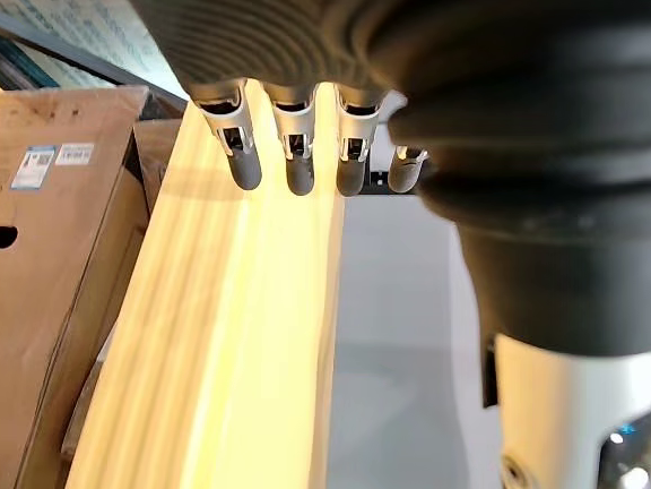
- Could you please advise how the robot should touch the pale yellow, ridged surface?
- Gently, to avoid scratching it
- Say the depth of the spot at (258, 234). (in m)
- 0.166 m
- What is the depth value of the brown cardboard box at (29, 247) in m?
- 0.389 m
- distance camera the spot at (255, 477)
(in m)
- 0.188 m
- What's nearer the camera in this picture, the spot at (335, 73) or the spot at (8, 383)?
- The spot at (335, 73)
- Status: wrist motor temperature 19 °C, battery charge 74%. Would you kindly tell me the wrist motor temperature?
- The wrist motor temperature is 19 °C.
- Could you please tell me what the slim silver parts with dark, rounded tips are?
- Fingers of a robotic hand
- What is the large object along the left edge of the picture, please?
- A brown cardboard box
